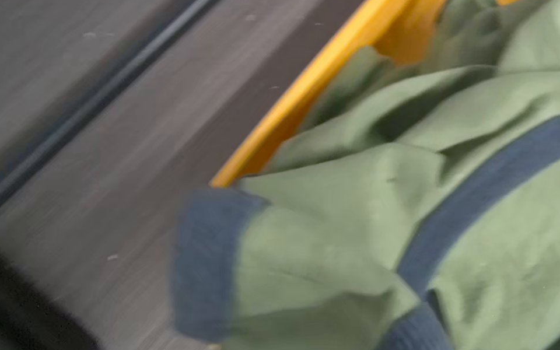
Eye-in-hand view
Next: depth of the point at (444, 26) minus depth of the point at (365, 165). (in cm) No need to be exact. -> ~8 centimeters
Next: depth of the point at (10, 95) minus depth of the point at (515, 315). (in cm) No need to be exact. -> ~18 centimeters
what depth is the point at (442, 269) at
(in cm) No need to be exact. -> ~17 centimeters
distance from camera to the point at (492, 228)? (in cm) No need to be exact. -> ~16 centimeters
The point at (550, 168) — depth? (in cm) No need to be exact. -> ~15 centimeters
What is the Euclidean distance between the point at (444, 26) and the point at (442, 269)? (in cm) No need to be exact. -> ~15 centimeters
